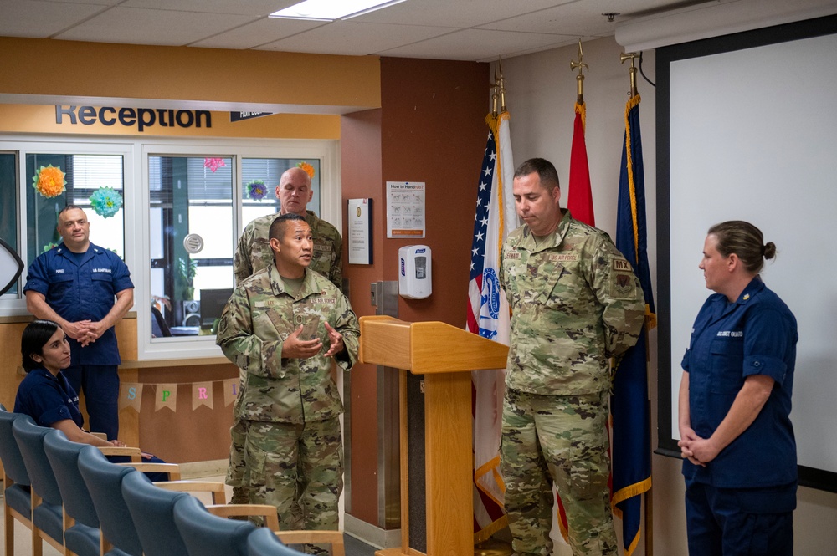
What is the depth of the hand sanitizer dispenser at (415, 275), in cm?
525.4
